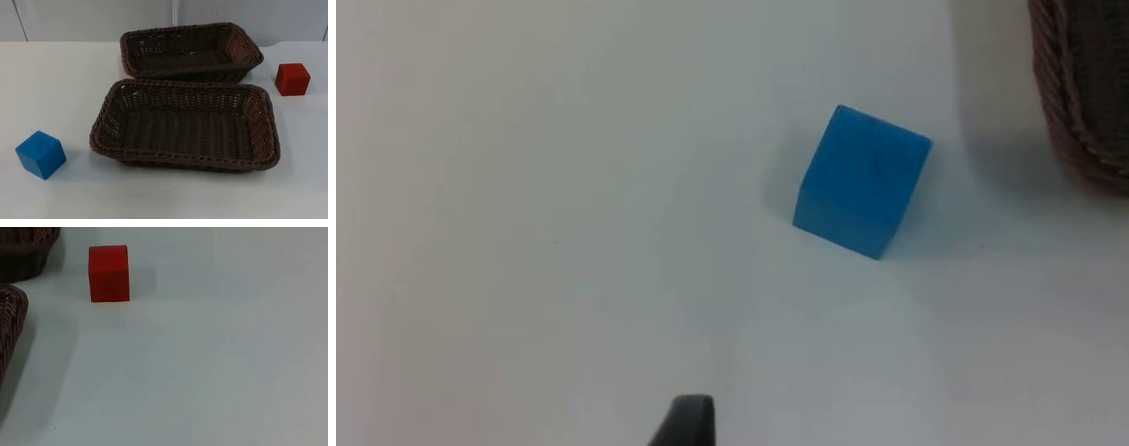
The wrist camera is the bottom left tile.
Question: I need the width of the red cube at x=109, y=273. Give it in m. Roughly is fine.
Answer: 0.05

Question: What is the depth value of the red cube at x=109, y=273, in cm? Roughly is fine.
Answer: 56

